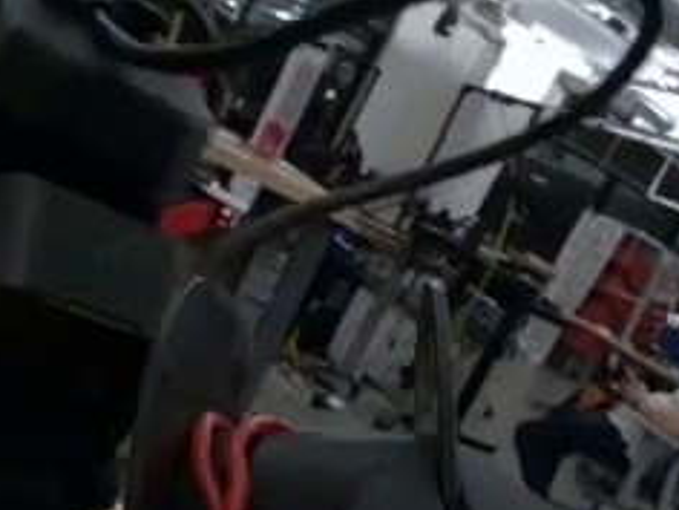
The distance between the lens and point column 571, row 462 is 149.5 in.
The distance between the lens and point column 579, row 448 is 147.6 in.
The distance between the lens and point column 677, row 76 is 211.9 in.
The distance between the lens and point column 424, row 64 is 198.5 in.
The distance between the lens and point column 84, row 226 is 8.1 in.
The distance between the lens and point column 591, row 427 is 147.9 in.
